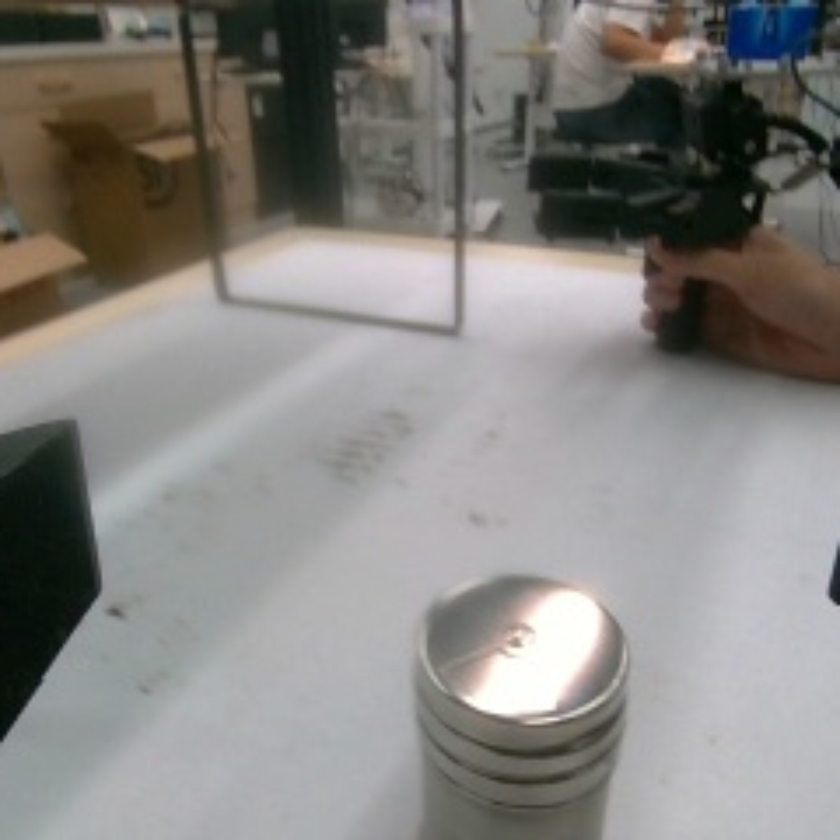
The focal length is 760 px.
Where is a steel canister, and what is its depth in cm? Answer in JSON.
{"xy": [523, 642], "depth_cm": 15.0}
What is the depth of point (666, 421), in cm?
39.1
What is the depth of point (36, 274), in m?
2.232
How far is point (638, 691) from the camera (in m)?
0.234
